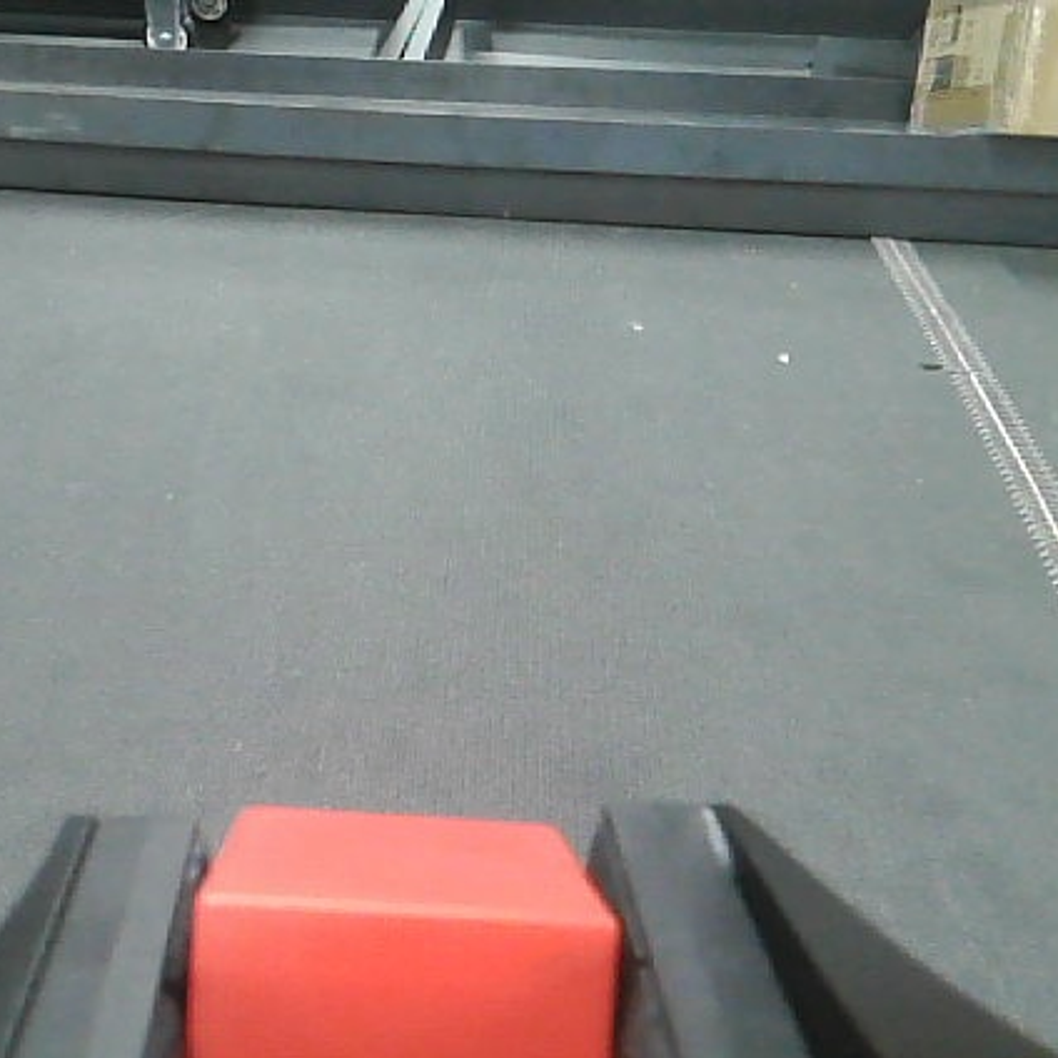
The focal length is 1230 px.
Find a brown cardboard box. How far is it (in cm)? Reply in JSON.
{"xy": [1046, 68], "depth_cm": 82.7}
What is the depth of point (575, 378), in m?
0.75
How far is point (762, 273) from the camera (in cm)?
87.5
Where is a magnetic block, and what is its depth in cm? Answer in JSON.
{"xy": [402, 974], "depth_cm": 9.3}
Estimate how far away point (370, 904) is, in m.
0.09
